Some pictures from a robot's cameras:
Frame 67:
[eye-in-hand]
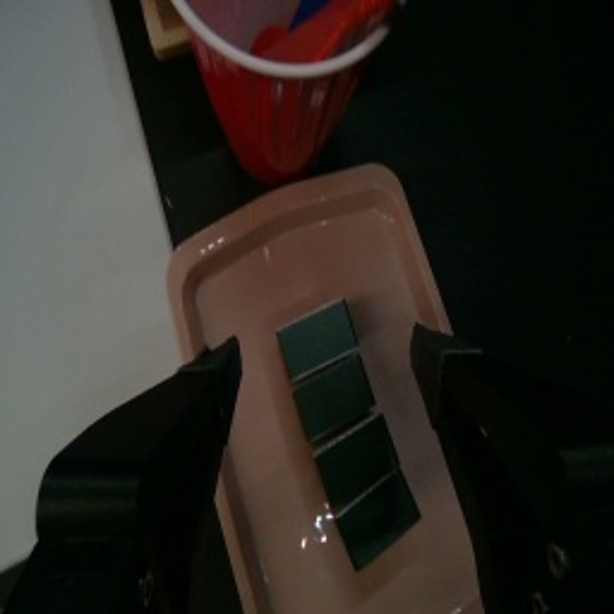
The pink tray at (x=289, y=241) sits 235 millimeters from the camera.
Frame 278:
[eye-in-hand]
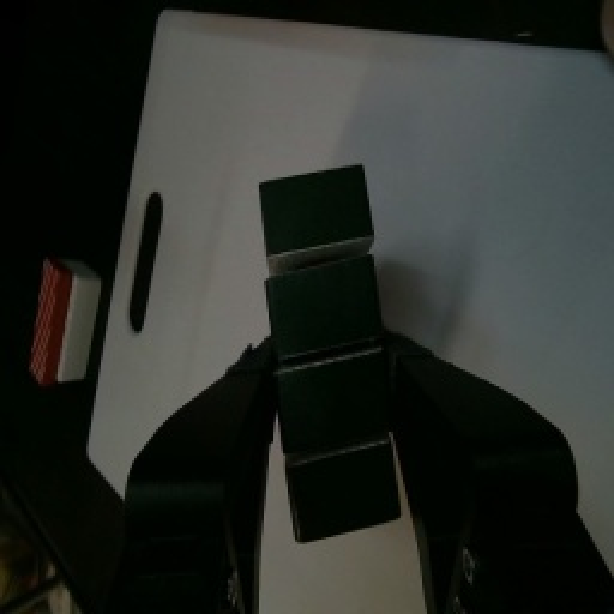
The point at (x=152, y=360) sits 283 millimeters from the camera.
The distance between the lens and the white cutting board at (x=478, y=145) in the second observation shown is 169 millimeters.
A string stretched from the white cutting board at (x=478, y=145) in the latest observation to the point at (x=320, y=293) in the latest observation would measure 105 millimeters.
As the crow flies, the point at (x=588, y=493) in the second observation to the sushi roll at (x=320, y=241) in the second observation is 129 millimeters.
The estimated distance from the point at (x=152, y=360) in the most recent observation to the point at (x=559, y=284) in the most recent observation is 260 millimeters.
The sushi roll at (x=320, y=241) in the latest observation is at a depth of 115 millimeters.
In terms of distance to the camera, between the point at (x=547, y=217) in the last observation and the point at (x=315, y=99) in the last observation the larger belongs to the point at (x=315, y=99) in the last observation.
